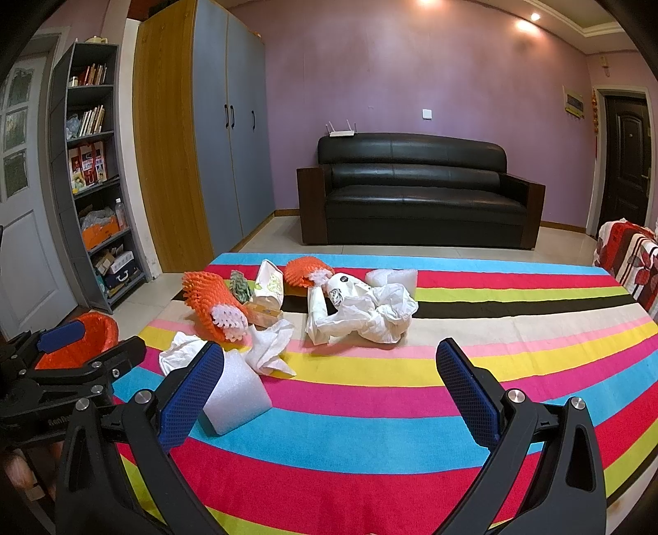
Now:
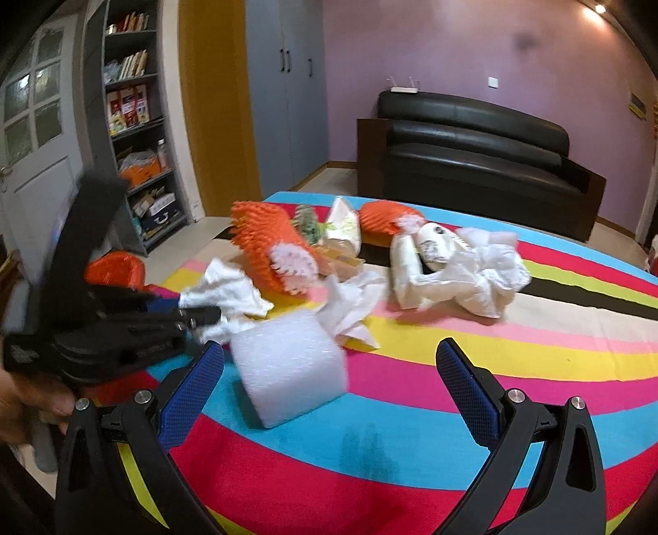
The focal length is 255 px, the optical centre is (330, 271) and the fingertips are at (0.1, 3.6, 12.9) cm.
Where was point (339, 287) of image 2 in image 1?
[258, 334]
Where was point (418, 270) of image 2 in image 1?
[323, 314]
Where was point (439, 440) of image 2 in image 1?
[345, 438]
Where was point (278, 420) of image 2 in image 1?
[226, 429]
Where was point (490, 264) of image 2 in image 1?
[385, 301]
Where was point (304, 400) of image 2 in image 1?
[241, 412]
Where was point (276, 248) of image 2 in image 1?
[215, 309]
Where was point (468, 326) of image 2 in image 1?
[370, 353]
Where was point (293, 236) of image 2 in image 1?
[228, 298]
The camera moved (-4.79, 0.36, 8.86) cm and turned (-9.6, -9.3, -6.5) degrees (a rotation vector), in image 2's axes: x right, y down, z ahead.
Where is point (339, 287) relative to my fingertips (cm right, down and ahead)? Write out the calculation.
Match in image 1: (258, 334)
Lens distortion: too large to triangulate
Estimated depth ≈ 20.3 cm
Right of the camera = (x - centre x) × depth / focal length = (339 - 330) × 20.3 / 255 = 0.7 cm
Down from the camera = (y - centre y) × depth / focal length = (287 - 271) × 20.3 / 255 = 1.3 cm
Offset = (right, down, depth) - fingertips = (0.7, 1.3, 20.3) - (0.1, 3.6, 12.9) = (0.6, -2.3, 7.4) cm
If I closed now, would that point be between the fingertips? no
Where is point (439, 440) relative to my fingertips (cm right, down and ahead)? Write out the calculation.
Match in image 1: (345, 438)
Lens distortion: too large to triangulate
Estimated depth ≈ 14.7 cm
Right of the camera ≈ 8.1 cm
Down from the camera ≈ 12.7 cm
Offset = (right, down, depth) - fingertips = (8.1, 12.7, 14.7) - (0.1, 3.6, 12.9) = (8.0, 9.1, 1.8) cm
If I closed now, would that point be between the fingertips? no
